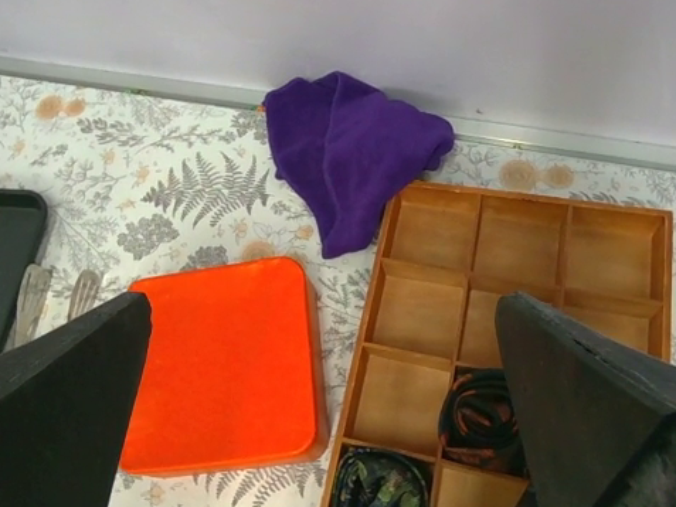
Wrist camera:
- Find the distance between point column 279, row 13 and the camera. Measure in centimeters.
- 62.0 cm.
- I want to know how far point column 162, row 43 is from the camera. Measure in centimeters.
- 72.5 cm.
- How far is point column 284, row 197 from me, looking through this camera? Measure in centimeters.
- 69.0 cm.
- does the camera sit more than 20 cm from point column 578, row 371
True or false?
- False.
